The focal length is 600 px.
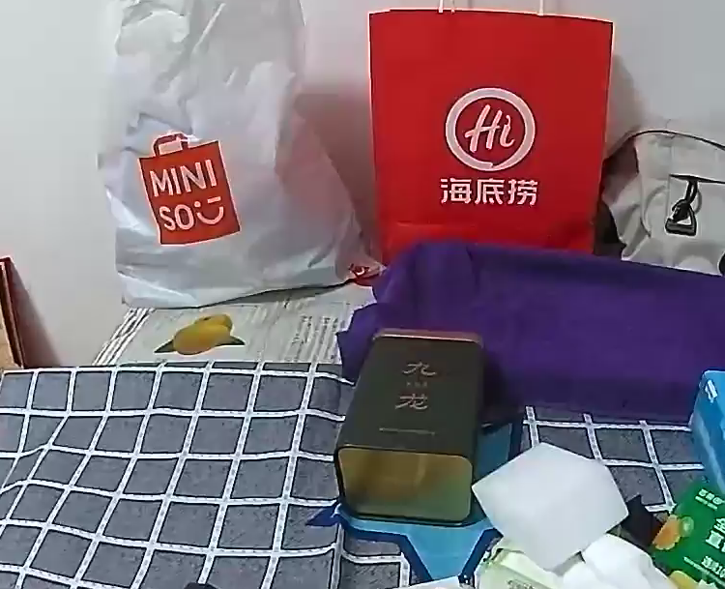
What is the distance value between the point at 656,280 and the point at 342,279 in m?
0.320

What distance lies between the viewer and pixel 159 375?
18.38 inches

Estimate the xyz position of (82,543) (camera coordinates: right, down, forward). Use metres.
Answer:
(-0.194, 0.150, 0.340)

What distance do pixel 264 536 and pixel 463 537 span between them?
4.83 inches

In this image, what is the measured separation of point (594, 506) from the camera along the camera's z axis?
0.243 m

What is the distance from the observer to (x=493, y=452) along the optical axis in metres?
0.388

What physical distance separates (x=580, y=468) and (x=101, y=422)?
1.214 feet

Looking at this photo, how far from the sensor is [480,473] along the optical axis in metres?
0.372

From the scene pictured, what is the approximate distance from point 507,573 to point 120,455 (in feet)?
0.975

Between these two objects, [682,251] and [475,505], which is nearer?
[475,505]

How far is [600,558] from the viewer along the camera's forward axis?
23.0cm

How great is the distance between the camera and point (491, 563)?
0.283 meters

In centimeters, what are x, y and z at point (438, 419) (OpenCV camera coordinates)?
(4.3, 7.1, 33.3)

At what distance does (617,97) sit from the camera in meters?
0.642

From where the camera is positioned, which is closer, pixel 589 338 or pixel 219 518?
pixel 219 518

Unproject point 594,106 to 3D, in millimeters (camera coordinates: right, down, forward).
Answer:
(213, -191, 529)

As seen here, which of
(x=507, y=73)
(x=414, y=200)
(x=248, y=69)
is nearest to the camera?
(x=248, y=69)

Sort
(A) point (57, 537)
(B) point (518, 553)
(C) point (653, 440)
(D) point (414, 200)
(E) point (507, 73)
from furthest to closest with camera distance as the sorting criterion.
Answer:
(D) point (414, 200), (E) point (507, 73), (C) point (653, 440), (A) point (57, 537), (B) point (518, 553)

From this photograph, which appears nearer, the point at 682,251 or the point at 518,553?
the point at 518,553

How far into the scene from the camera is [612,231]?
63.6 cm

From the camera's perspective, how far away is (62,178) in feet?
2.390

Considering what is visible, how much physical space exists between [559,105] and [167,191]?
14.56 inches

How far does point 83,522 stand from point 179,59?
364mm
